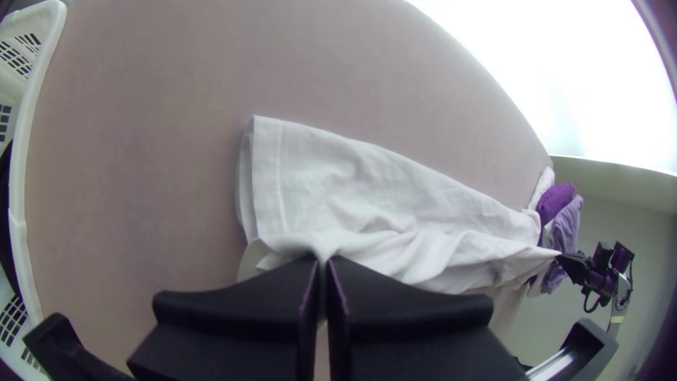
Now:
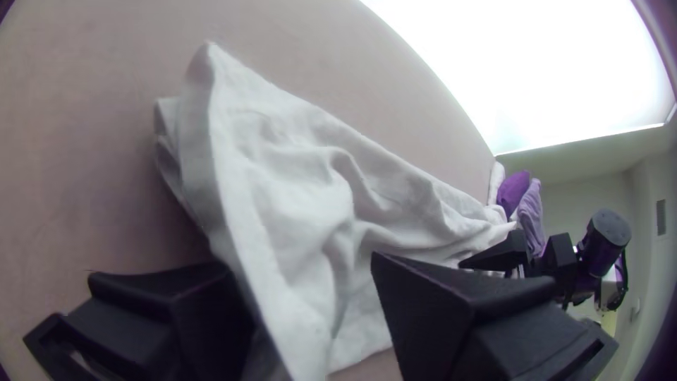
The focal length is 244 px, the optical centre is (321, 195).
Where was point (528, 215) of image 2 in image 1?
[561, 230]
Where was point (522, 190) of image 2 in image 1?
[563, 203]
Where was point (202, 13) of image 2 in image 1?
[276, 55]
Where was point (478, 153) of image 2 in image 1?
[530, 154]
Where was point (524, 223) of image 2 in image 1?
[555, 235]
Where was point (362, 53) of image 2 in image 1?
[412, 71]
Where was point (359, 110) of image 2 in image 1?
[398, 126]
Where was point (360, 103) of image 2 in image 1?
[400, 119]
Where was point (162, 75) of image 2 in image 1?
[252, 111]
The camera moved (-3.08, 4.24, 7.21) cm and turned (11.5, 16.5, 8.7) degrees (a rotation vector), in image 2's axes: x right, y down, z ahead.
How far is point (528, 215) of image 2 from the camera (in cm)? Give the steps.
Match in image 1: (561, 230)
Lens distortion: too large to triangulate
Depth ~ 43.0 cm
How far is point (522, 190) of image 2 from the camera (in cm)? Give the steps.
Match in image 1: (563, 203)
Lens distortion: too large to triangulate
Depth ~ 47.3 cm
